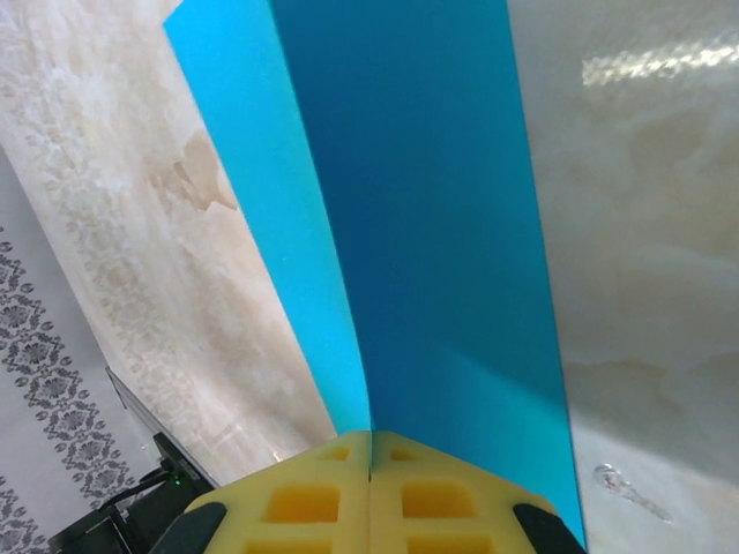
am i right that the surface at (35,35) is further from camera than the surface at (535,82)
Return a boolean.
True
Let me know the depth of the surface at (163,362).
Roughly 356 mm.
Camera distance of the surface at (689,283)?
Roughly 67 mm.
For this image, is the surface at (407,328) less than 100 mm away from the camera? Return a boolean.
True
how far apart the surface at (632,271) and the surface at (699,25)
Roughly 34 mm.
